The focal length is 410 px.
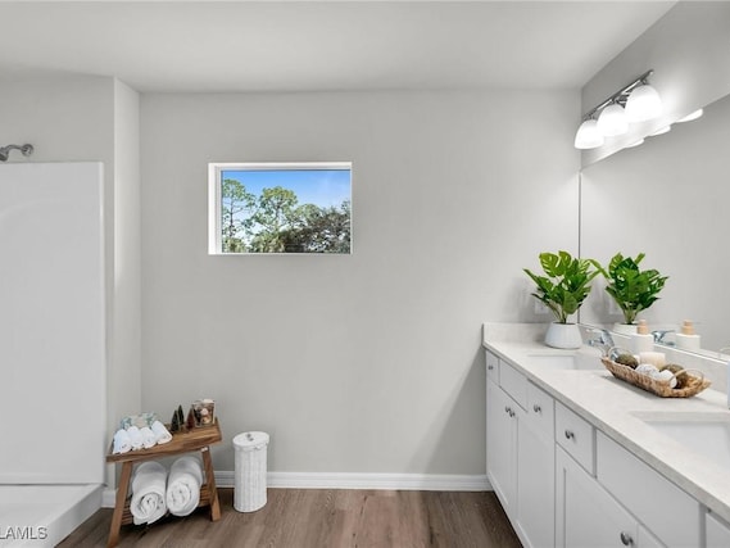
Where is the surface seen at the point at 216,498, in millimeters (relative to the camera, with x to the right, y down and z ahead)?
(-811, 1224, 2233)

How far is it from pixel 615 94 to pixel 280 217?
2.03m

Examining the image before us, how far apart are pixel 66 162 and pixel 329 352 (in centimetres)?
189

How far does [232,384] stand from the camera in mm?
2561

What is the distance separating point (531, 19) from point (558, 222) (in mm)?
1145

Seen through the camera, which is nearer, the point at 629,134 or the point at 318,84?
the point at 629,134

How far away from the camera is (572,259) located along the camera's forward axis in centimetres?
243

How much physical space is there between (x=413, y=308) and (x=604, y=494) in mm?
1447

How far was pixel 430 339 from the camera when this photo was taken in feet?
8.26

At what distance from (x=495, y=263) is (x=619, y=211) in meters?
0.70

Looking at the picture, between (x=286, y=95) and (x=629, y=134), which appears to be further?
(x=286, y=95)

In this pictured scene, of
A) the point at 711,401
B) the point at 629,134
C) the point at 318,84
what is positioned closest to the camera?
the point at 711,401

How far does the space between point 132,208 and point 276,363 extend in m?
1.30

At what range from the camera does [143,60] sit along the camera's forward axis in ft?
7.10

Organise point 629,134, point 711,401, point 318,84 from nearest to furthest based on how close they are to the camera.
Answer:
1. point 711,401
2. point 629,134
3. point 318,84

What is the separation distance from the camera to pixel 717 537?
0.81m

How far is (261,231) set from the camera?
108 inches

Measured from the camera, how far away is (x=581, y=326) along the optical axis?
2.38 m

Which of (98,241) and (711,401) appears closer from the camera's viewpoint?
(711,401)

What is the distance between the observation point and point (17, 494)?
7.41 feet

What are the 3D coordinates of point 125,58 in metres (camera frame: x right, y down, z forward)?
(-1.25, -1.12, 2.14)

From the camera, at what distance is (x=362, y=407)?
2537mm

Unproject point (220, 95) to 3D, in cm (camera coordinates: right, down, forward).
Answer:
(-91, -112, 256)
